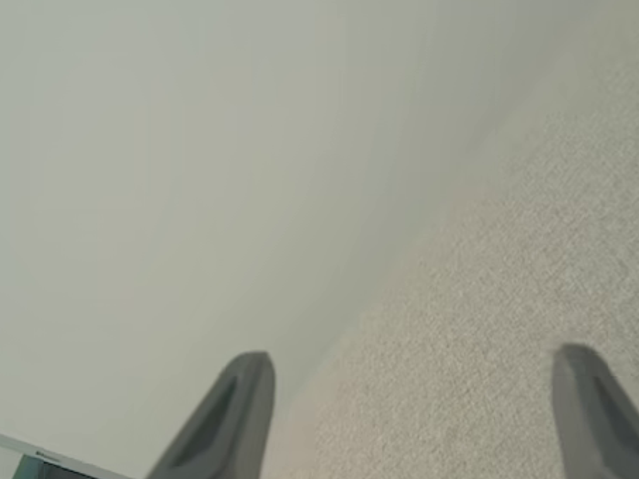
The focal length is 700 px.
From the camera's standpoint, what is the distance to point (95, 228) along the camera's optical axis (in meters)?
0.751

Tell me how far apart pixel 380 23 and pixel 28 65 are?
32.5 centimetres

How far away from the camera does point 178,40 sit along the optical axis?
2.152ft

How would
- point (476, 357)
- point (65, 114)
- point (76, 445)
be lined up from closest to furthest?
point (476, 357) → point (65, 114) → point (76, 445)

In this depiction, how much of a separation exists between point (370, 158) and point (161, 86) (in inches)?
8.26

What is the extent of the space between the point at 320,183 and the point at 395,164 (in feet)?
0.260

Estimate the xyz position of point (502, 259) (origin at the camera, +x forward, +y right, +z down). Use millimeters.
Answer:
(319, 86, 10)

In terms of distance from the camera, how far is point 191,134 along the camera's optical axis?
69.8 centimetres

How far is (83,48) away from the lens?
663 millimetres

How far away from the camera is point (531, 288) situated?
0.285 metres

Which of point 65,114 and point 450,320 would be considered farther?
point 65,114

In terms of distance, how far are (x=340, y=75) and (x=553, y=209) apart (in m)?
0.402

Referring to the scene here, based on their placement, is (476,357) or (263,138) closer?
(476,357)

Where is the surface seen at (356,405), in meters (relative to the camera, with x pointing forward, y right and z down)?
(0.397, 0.022, 0.095)

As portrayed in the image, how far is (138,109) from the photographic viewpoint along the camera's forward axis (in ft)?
2.256

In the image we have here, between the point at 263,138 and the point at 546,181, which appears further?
the point at 263,138

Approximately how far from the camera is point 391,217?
734mm

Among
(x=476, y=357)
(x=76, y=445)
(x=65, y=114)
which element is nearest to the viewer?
(x=476, y=357)

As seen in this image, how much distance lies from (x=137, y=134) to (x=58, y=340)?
0.274 metres

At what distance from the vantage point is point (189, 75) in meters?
0.671

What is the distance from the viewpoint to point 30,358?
0.833 meters

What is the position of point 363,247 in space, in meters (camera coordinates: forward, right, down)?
(0.752, 0.049, 0.009)

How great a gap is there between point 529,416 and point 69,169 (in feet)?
1.924
